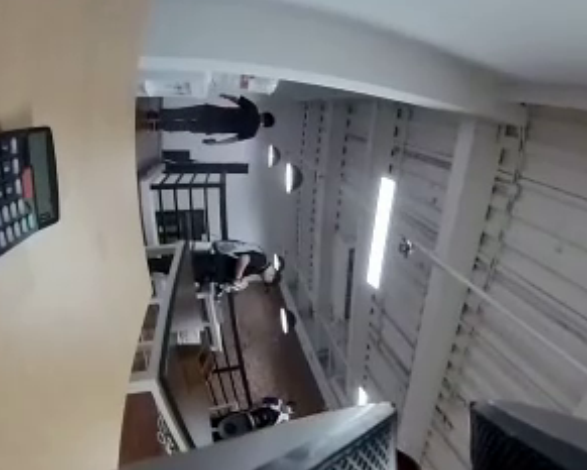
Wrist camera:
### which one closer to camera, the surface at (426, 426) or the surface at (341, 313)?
the surface at (426, 426)

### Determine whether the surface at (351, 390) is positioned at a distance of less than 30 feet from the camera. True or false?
true

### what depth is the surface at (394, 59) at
approx. 4.6 feet

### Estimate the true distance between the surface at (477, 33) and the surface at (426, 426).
approx. 13.5 feet

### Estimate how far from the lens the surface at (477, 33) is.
approx. 3.2 feet

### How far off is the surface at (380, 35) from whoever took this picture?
approx. 4.4 feet

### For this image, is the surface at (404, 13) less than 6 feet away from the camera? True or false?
true

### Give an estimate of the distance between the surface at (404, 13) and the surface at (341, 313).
approx. 14.6 feet

